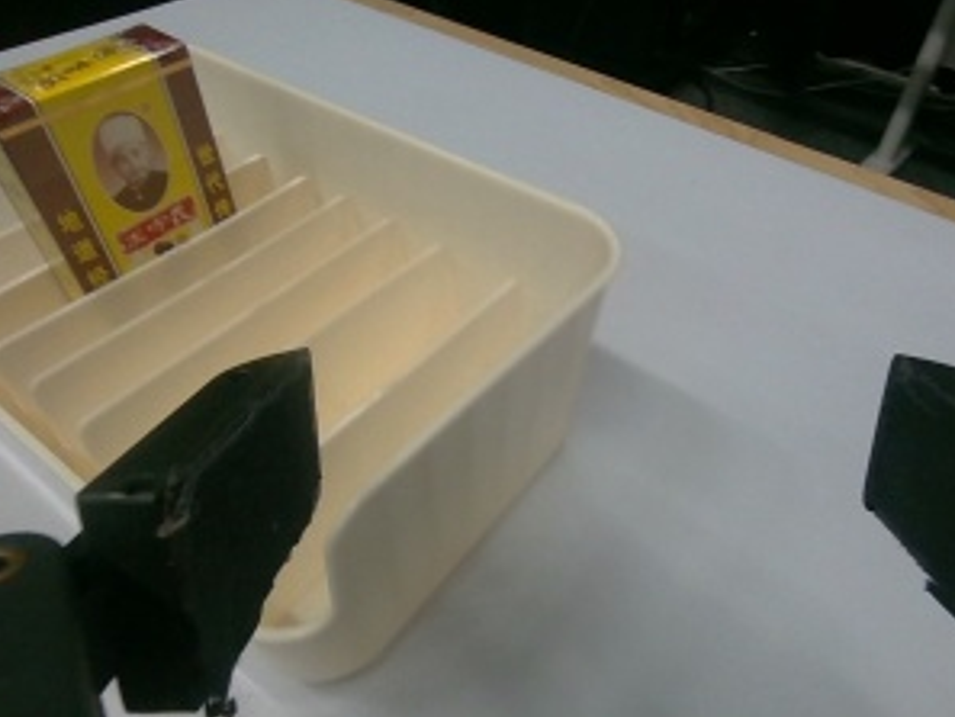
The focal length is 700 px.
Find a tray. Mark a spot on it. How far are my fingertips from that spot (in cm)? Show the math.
Where the fingertips would meet: pixel (578, 400), depth ≈ 11.2 cm
Tray: pixel (519, 377), depth ≈ 17.8 cm
Forward = object depth - fingertip depth = 17.8 - 11.2 = 6.6 cm
Right of the fingertips ≈ -1.0 cm
Down from the fingertips ≈ -0.2 cm
Total distance = √(forward² + right² + down²) = √(6.6² + (-1.0)² + (-0.2)²) = 6.7 cm
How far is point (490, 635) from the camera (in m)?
0.215
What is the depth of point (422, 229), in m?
0.253
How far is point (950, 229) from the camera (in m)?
0.372
